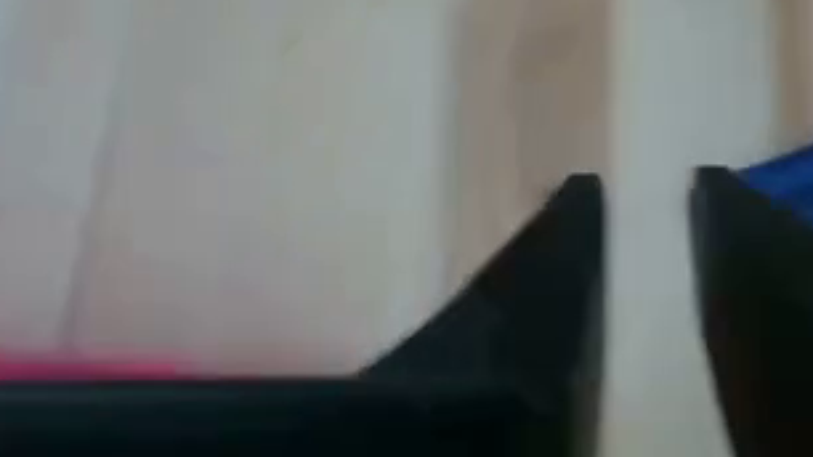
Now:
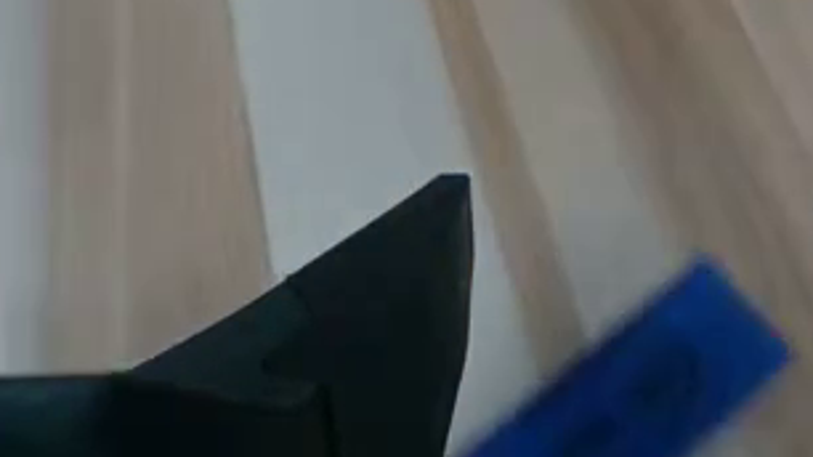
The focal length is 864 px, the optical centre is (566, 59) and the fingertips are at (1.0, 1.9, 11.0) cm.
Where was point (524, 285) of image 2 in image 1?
[782, 90]
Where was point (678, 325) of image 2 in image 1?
out of view
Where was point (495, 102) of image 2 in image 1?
out of view
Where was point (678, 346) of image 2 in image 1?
out of view
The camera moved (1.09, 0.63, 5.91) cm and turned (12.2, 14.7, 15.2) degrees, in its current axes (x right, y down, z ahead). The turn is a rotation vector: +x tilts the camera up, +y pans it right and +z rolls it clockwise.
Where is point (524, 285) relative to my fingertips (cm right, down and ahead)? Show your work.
Match in image 1: (782, 90)
Lens distortion: small
Corrected for the turn = (782, 90) rotated by (-12.2, -14.7, -15.2) degrees = (585, 244)
Disparity in x = 585 - 524 = 61 px
Pixels from centre = 585 - 566 = 19 px
Depth = (focal length · move right - pixels from centre · move ahead) / disparity = (864 · 1.09 - 19 · 5.91) / 61 = (941.76 - 112.29) / 61 = 829.47 / 61 = 13.6 cm
Right of the camera = (x - centre x) · depth / focal length = (524 - 566) · 13.6 / 864 = -0.7 cm
Down from the camera = (y - centre y) · depth / focal length = (285 - 59) · 13.6 / 864 = 3.6 cm
From the fingertips = (right, down, depth) - fingertips = (-0.7, 3.6, 13.6) - (1.0, 1.9, 11.0) = (-1.7, 1.7, 2.6) cm
Between the fingers? no
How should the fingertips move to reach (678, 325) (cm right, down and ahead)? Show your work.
Match in image 1: out of view, so can't triangulate
Estimated depth ≈ 12.3 cm
Right of the camera = (x - centre x) · depth / focal length = (678 - 566) · 12.3 / 864 = 1.6 cm
Down from the camera = (y - centre y) · depth / focal length = (325 - 59) · 12.3 / 864 = 3.8 cm
From the fingertips = (right, down, depth) - fingertips = (1.6, 3.8, 12.3) - (1.0, 1.9, 11.0) = (0.6, 1.9, 1.3) cm
Between the fingers? no
